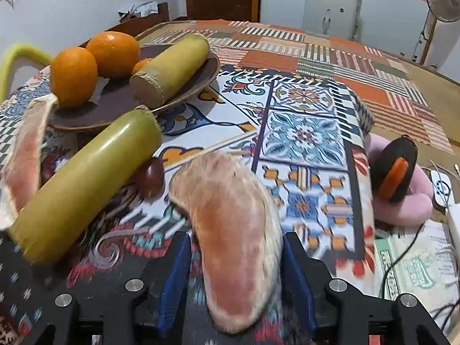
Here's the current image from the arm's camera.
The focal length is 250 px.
Question: After turning the printed photo 360 degrees, which side of the grape seen at (152, 176) is the pink pomelo wedge on, right or left?
Answer: Right.

Question: Which would be easier to squeeze onto a nearly full shelf, the pink pomelo wedge or the grape seen at (152, 176)?
Answer: The grape.

Question: A speaker who always confuses left and right asks for 'the left one' of the grape seen at (152, 176) and the pink pomelo wedge in this picture. Which do they actually want, the grape seen at (152, 176) or the pink pomelo wedge?
Answer: The pink pomelo wedge.

Question: If a list named the pink pomelo wedge as the compact one and the grape seen at (152, 176) as the bulky one, would the list contain an error?
Answer: Yes.

